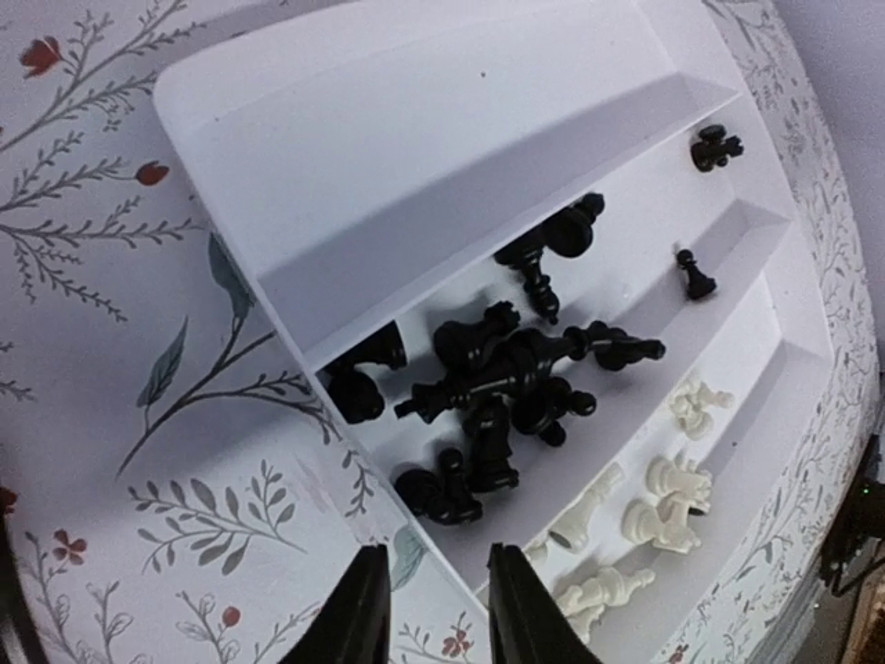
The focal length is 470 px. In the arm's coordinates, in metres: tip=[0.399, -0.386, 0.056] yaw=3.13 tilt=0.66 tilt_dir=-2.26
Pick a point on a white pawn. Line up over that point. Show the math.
White pawn: pixel (668, 533)
Going straight down, the gripper lands at: (364, 496)
Offset right in the picture ≈ 0.141 m
Offset up in the picture ≈ -0.041 m
Picture right, in the arm's axes = (cos(yaw), sin(yaw)) = (cos(3.13), sin(3.13)) = (-1.000, 0.012)
Picture up, in the arm's axes = (-sin(yaw), cos(yaw)) = (-0.012, -1.000)
Move = offset right · picture right + offset up · picture up = 0.141 · (-1.000, 0.012) + (-0.041) · (-0.012, -1.000) = (-0.141, 0.043) m
New position = tip + move = (0.399, -0.386) + (-0.141, 0.043) = (0.258, -0.343) m
Length of the move = √((-0.141)² + 0.043²) = 0.147 m
Lined up before moving (within 0.02 m)? 0.147 ≥ 0.02, so no
